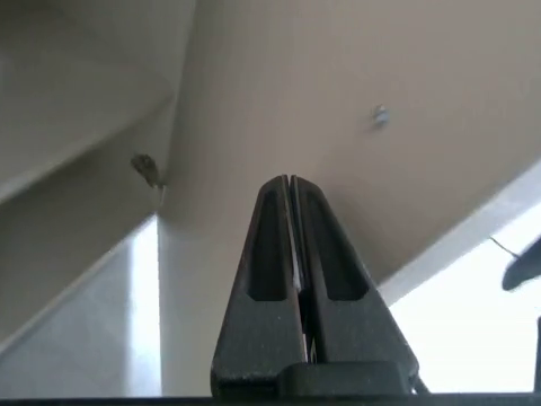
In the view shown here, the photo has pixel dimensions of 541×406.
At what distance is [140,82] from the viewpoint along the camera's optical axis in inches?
19.20

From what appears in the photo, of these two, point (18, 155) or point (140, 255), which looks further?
point (140, 255)

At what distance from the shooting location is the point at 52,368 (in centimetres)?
60.2

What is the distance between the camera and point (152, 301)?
2.390 feet

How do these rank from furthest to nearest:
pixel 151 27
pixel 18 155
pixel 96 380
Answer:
pixel 96 380, pixel 151 27, pixel 18 155

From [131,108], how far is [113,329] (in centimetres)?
42.9

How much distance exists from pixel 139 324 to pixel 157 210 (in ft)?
0.725

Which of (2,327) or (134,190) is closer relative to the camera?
(2,327)

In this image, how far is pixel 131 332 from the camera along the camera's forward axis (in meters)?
0.681

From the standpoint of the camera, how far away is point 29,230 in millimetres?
601

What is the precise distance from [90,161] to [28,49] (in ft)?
0.836

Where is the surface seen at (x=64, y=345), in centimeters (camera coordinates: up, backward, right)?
(-24.9, -62.8, -35.9)

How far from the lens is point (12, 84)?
420mm

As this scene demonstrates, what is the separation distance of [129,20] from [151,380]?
22.76 inches

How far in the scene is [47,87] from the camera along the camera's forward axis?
434 mm

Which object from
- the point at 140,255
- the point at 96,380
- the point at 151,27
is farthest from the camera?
the point at 140,255

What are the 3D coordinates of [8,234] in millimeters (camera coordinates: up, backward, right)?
(-50, -585, -426)

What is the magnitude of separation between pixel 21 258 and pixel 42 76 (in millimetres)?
298

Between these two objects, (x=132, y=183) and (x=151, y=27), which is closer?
(x=151, y=27)

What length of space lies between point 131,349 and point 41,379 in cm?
14.5

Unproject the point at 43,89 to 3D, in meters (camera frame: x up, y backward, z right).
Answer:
(0.134, -0.430, -0.269)

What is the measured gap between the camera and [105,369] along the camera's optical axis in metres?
0.630

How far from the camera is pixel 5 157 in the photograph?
0.360 metres
